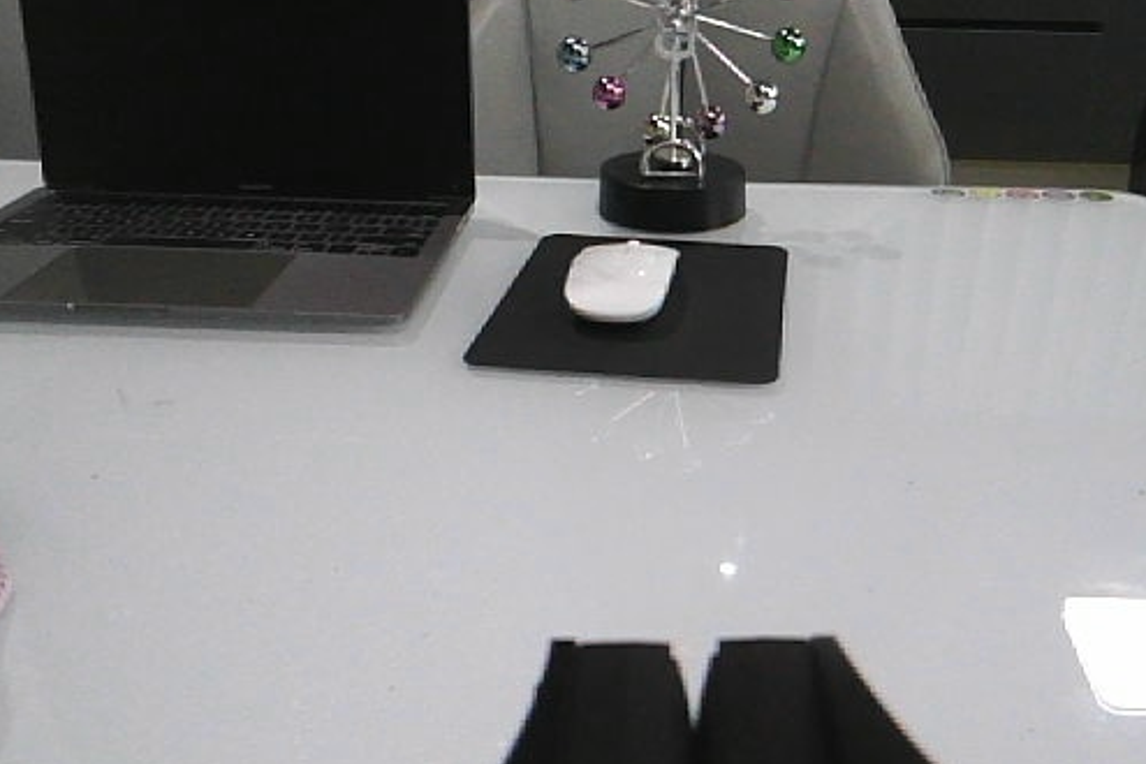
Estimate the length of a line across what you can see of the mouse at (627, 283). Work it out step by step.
Actual span: about 5.7 cm
Endpoints: (570, 271), (665, 291)
Span in the image = sqrt((665 - 570)^2 + (291 - 271)^2) = 97 px
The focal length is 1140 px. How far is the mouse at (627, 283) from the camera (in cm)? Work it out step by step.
Distance = focal length * actual span / span in the image = 1140 * 5.7 / 97 = 67.0 cm
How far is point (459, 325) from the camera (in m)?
0.636
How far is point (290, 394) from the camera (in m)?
0.555
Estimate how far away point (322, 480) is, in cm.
48.6
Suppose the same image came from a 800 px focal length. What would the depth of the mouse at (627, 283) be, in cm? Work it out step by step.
Distance = focal length * actual span / span in the image = 800 * 5.7 / 97 = 47.0 cm
